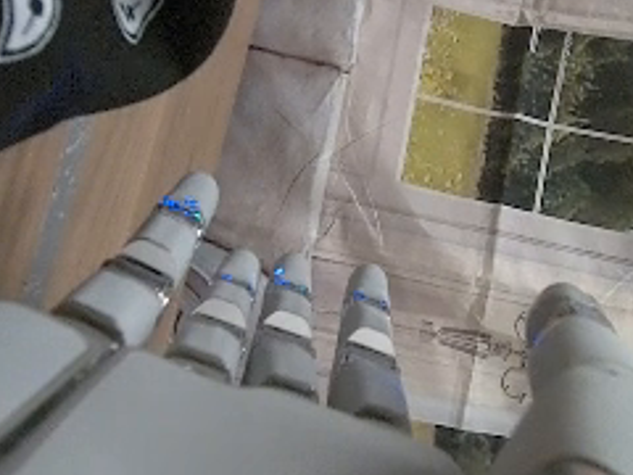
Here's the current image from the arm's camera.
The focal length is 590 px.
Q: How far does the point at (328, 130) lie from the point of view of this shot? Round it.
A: 52 centimetres
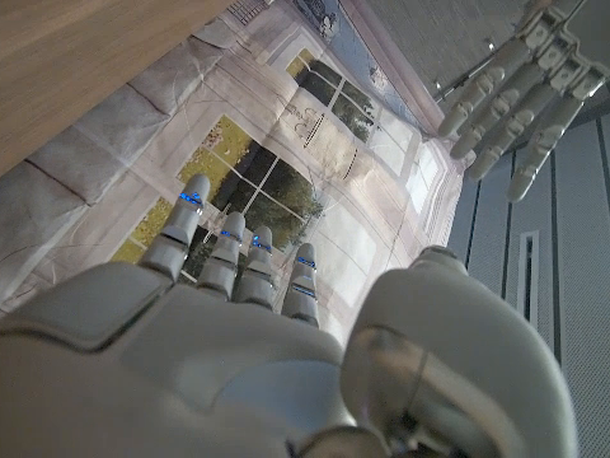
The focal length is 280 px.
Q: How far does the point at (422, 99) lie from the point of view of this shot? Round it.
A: 99 centimetres
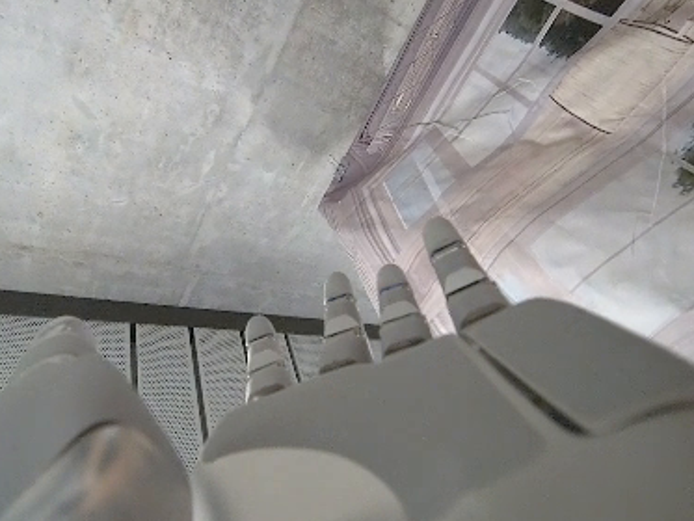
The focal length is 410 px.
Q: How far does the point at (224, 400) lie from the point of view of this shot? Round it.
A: 122 centimetres
